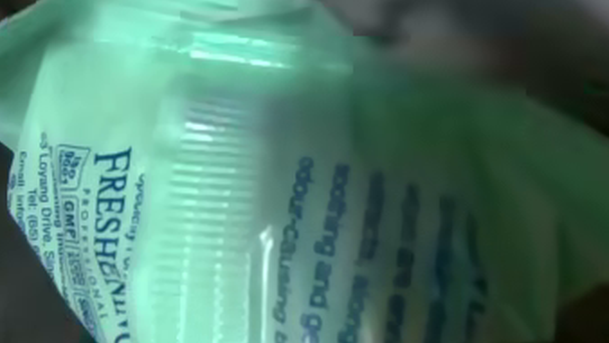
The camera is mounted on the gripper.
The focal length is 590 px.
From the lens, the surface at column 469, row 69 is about 8 inches away.
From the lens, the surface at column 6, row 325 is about 12 inches away.
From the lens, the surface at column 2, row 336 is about 12 inches away.
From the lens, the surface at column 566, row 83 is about 7 inches away.
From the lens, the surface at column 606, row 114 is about 7 inches away.
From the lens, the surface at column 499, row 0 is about 7 inches away.
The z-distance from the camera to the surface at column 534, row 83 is 7 inches.
